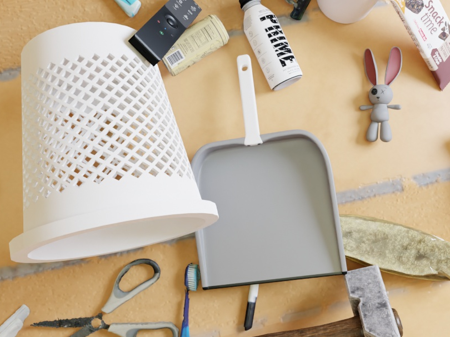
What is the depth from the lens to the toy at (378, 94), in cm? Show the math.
Opposite edges: (391, 48), (390, 141)
Physical size parallel to the image plane ~ 11.0 cm
Size in the image = sqrt((391 - 390)**2 + (141 - 48)**2) = 93 px
Focal length ~ 510 px
Distance from the camera = focal length * physical size / size in the image = 510 * 11.0 / 93 = 60.3 cm
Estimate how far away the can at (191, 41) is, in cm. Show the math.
Opposite edges: (163, 63), (223, 25)
Physical size parallel to the image plane ~ 8.3 cm
Size in the image = sqrt((223 - 163)**2 + (63 - 25)**2) = 71 px
Distance from the camera = focal length * physical size / size in the image = 510 * 8.3 / 71 = 59.6 cm
